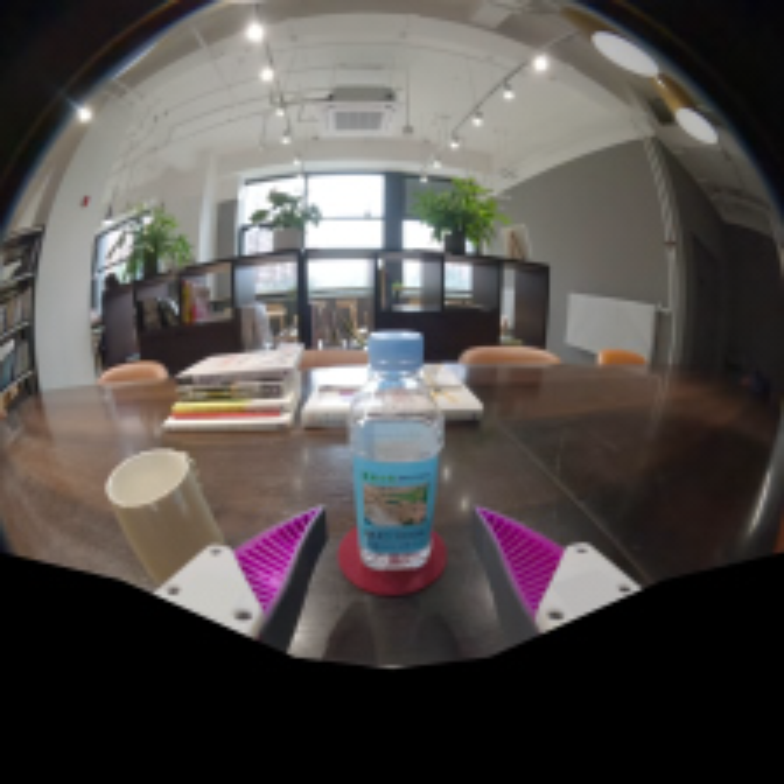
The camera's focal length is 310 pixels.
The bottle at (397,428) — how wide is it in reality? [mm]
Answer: 51
